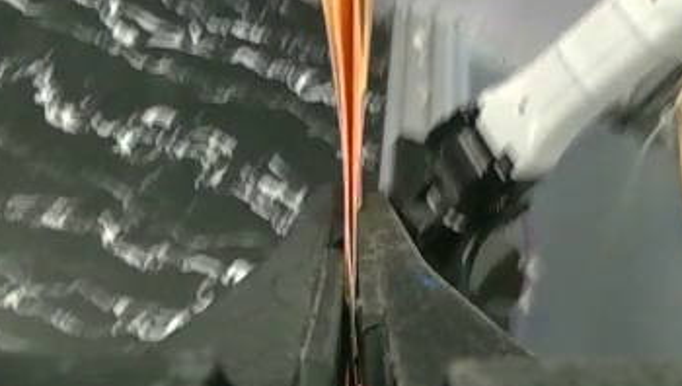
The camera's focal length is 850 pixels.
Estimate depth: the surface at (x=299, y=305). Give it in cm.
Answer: 9.3 centimeters
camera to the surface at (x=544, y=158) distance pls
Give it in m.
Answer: 0.607 meters
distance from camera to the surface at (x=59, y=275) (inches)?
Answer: 23.0 inches
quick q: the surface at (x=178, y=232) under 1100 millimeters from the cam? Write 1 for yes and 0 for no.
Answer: 1
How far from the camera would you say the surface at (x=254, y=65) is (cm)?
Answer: 76.8 centimeters
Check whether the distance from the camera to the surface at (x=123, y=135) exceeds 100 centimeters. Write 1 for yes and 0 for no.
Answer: 0
